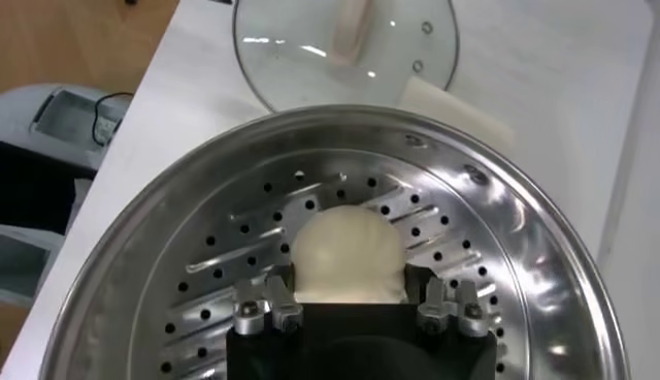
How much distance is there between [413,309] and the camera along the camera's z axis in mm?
161

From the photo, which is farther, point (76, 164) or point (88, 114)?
point (88, 114)

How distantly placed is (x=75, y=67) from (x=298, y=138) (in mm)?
1258

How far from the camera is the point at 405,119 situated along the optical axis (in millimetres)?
191

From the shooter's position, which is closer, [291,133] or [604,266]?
[291,133]

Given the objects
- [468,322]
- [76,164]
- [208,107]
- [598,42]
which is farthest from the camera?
[76,164]

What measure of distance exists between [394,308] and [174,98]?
1.184 feet

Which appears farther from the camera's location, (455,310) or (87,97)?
(87,97)

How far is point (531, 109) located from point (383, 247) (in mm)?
350

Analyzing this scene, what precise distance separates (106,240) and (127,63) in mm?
1202

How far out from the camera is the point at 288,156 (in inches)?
9.63

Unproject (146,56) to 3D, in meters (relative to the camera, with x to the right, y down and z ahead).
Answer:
(-0.632, -0.456, 1.133)

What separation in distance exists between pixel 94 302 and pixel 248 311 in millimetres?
89

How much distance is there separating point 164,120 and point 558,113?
49.8 centimetres

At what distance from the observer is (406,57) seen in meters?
0.429

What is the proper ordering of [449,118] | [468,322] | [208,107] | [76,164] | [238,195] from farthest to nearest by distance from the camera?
[76,164]
[208,107]
[238,195]
[449,118]
[468,322]

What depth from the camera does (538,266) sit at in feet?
0.712

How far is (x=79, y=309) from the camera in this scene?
0.166 meters

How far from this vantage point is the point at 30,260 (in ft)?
2.725

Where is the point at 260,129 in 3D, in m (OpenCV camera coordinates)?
(-0.039, -0.033, 0.180)

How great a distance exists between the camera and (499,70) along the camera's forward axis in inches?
17.37

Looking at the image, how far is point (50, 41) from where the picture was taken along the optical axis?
109.1 centimetres

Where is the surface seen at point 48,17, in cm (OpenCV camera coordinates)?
(-93.3, -57.0, 110.0)
